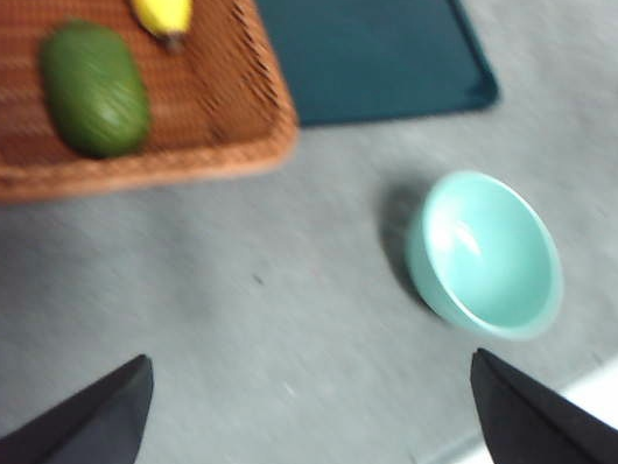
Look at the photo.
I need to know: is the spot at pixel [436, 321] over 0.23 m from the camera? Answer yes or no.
Yes.
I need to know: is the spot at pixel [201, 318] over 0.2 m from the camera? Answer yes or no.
Yes.
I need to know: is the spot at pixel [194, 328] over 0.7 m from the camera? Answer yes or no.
No.
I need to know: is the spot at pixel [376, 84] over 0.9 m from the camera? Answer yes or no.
No.
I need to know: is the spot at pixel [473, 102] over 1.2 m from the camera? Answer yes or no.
No.
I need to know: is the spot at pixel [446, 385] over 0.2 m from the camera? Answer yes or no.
Yes.
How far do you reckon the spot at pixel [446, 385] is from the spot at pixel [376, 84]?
They're about 0.256 m apart.
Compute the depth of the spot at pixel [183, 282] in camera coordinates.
The depth is 0.328 m.
